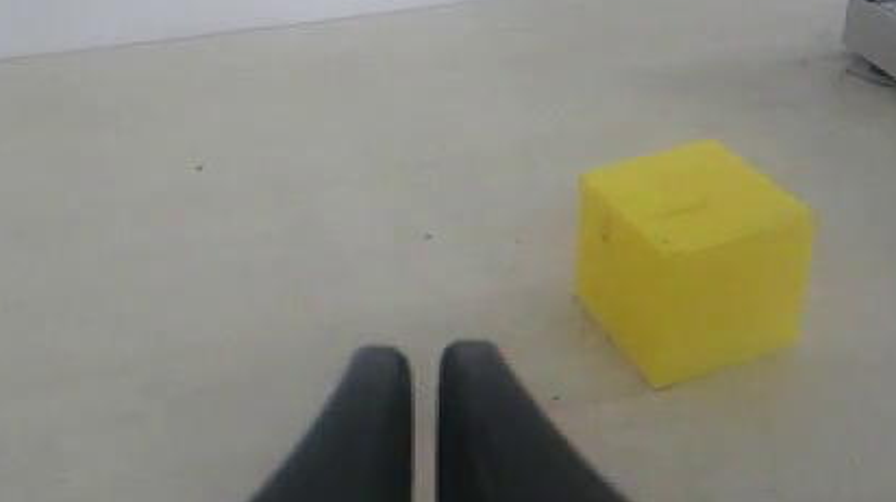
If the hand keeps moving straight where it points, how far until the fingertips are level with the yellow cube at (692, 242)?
Around 227 millimetres
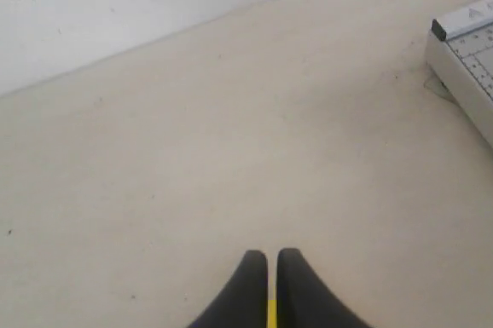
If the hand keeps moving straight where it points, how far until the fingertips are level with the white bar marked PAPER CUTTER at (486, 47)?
Around 202 millimetres
